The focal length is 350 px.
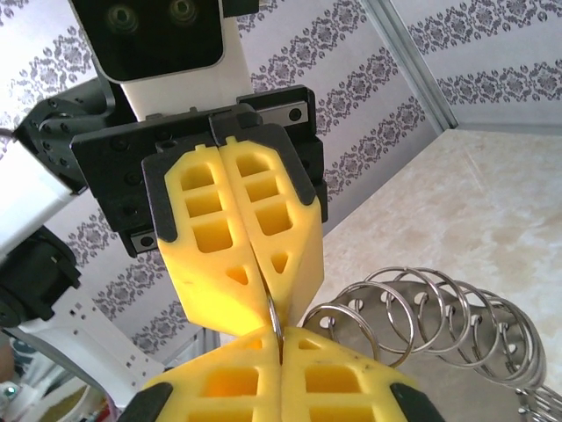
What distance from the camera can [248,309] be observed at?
0.299 ft

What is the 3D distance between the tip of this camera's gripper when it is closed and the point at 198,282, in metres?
0.029

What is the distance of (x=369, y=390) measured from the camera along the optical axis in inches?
2.42

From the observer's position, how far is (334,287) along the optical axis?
24.99 inches

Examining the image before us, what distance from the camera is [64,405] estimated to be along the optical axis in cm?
90.2

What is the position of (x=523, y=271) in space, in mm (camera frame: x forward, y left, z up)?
(415, -294, -69)

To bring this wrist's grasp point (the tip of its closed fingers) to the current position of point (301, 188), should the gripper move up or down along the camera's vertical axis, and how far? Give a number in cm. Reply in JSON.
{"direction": "up", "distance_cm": 4.4}

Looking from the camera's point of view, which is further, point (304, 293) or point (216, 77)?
point (216, 77)

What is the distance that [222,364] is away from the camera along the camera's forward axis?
0.234ft

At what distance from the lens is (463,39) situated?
62.7 cm

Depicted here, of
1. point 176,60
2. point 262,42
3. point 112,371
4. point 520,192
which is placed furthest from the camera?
point 262,42

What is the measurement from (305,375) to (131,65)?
11.0 centimetres

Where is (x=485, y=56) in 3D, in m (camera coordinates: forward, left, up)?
(0.613, -0.366, 0.283)

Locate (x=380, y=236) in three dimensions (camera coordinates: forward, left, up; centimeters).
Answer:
(65.7, -18.9, -4.1)

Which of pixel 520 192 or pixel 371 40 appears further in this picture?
pixel 371 40

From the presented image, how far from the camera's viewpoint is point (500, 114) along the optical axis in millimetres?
680

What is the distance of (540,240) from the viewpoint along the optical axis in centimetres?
43.0

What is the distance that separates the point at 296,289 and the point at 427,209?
58.9cm

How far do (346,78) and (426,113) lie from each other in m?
0.223

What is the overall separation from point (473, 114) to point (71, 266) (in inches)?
31.50

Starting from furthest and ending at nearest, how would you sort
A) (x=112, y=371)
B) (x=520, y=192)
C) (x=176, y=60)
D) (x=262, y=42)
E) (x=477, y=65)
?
(x=262, y=42) > (x=477, y=65) > (x=520, y=192) > (x=112, y=371) > (x=176, y=60)

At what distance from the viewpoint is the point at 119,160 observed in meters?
0.133

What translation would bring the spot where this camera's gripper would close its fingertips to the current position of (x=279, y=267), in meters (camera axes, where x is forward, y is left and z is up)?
(0.006, 0.001, 0.020)

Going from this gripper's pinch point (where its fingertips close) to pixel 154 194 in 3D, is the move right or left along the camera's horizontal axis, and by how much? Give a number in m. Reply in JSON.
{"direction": "left", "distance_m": 0.041}

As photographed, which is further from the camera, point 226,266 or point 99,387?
point 99,387

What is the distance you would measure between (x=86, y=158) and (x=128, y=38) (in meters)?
0.047

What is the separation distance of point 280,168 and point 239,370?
0.216 feet
